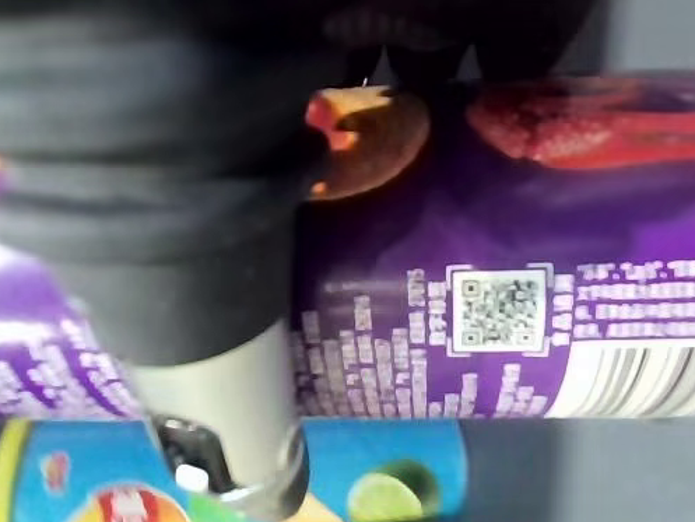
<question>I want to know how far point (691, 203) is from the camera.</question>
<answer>approximately 8 cm</answer>
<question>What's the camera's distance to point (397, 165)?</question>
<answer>approximately 8 cm</answer>
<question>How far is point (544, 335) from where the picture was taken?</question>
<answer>approximately 8 cm</answer>
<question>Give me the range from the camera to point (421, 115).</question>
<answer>approximately 9 cm</answer>
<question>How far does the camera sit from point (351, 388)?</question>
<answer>approximately 9 cm</answer>
